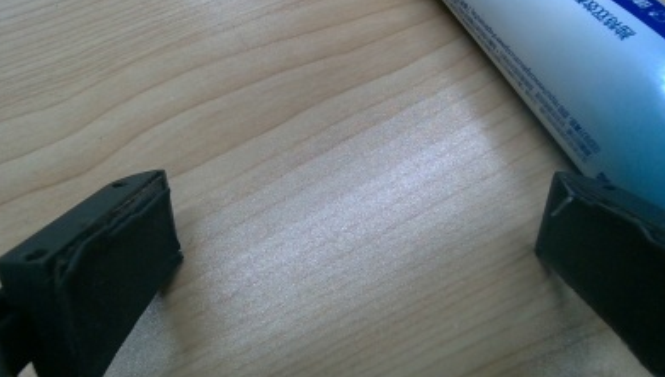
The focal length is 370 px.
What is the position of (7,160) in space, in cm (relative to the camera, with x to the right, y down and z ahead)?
(-9.5, -0.8, 10.7)

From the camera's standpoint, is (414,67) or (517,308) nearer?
(517,308)

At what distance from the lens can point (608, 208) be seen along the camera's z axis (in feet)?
0.202

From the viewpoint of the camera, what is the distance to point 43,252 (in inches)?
2.15

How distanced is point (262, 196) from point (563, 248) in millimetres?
74

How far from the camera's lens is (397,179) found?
0.351ft

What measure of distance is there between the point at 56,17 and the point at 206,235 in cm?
9.9

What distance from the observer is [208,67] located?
0.121 meters

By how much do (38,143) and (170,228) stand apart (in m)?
0.063

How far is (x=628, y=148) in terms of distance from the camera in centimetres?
8.5

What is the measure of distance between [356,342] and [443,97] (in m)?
0.078

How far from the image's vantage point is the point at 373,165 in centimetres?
10.9

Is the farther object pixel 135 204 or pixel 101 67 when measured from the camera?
pixel 101 67

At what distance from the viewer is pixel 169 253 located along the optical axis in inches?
3.40

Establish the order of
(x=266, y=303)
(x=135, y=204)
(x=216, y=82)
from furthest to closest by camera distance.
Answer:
(x=216, y=82)
(x=266, y=303)
(x=135, y=204)

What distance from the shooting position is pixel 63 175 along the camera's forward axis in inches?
4.16

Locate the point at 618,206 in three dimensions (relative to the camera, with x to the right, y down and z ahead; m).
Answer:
(0.048, 0.003, 0.061)

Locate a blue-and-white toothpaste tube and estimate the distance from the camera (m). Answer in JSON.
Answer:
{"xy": [587, 63], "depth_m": 0.091}
